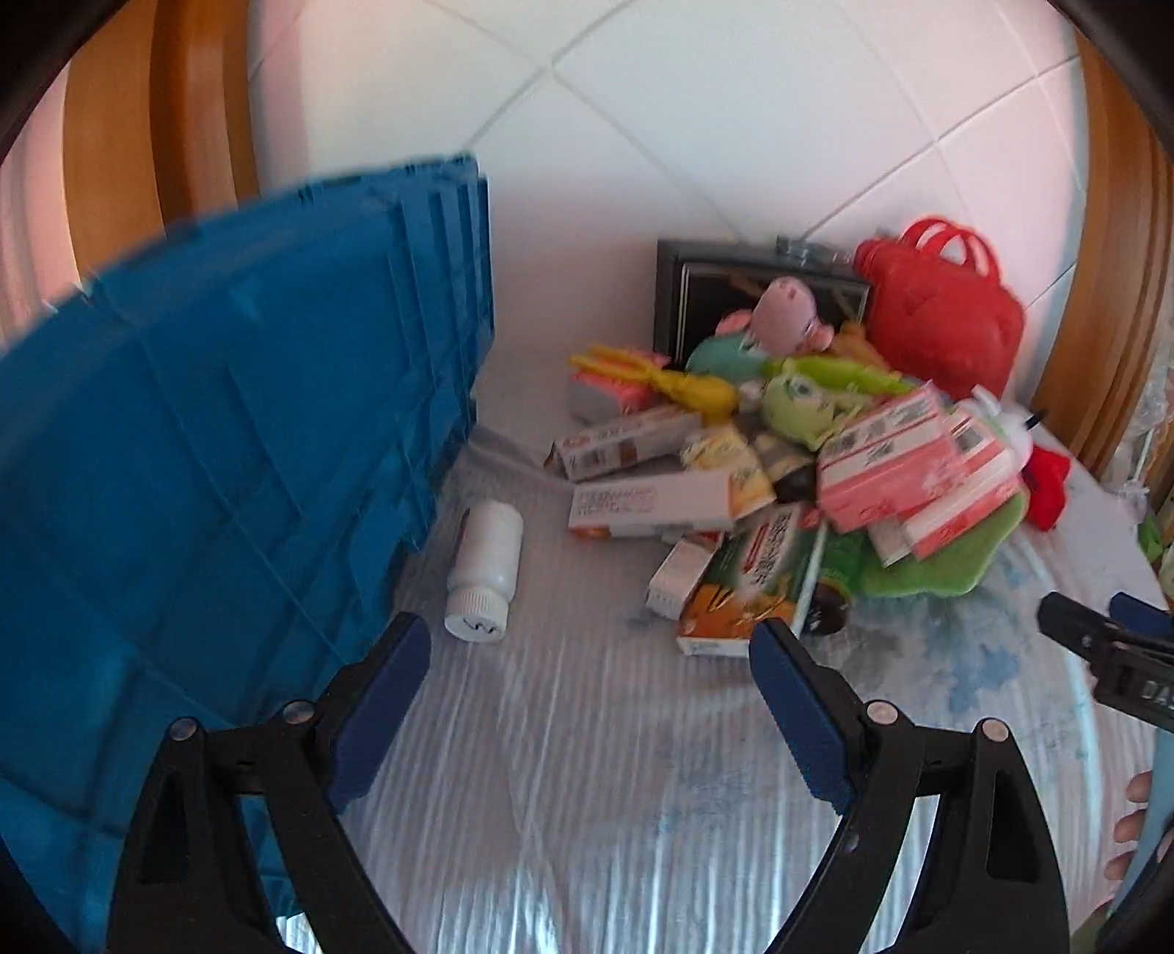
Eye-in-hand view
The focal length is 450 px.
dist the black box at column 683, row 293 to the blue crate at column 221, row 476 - 19.2 in.
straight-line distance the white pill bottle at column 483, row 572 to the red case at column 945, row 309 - 25.0 in.
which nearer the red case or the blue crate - The blue crate.
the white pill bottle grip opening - 1.8 in.
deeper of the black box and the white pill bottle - The black box.
